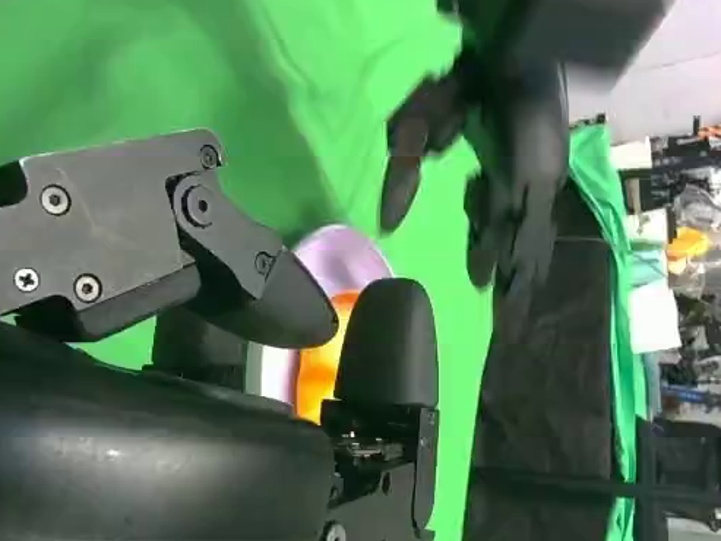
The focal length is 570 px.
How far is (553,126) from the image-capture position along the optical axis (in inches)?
9.73

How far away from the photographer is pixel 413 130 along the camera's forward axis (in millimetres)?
277

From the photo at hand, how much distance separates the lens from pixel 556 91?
0.24 meters

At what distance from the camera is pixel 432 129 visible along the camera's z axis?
0.909 feet
